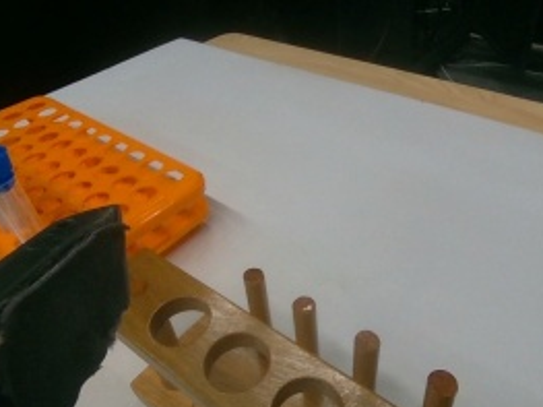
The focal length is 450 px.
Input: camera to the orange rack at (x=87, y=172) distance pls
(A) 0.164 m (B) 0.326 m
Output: B
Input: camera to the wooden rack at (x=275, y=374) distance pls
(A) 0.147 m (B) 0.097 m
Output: A
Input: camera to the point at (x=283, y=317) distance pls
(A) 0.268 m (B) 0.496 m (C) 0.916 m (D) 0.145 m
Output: A
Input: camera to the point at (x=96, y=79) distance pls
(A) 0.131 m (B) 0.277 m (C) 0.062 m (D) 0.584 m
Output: D
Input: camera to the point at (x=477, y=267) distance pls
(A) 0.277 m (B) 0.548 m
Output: A
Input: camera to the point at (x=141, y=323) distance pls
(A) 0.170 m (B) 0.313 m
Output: A
